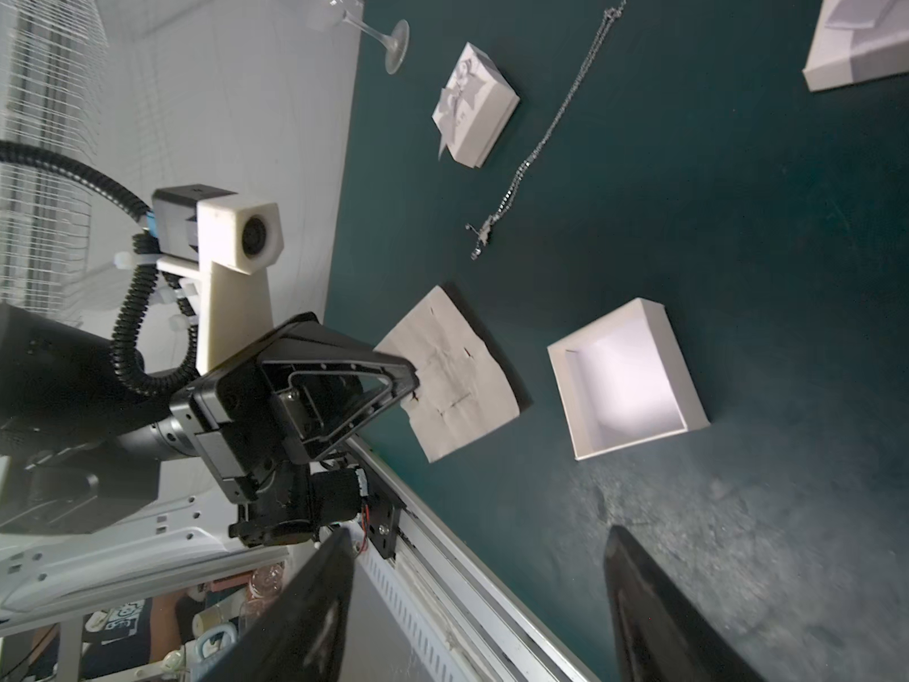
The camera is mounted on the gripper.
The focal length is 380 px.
Query: For alignment with the white ribboned box at (478,100), what lateral step should the arm take, in millimetres?
Result: 3 millimetres to the right
Query: State the up/down offset of the white ribboned box at (478,100) from the gripper's pointing line in the end effector's frame.
A. 110 millimetres down B. 110 millimetres up
Result: B
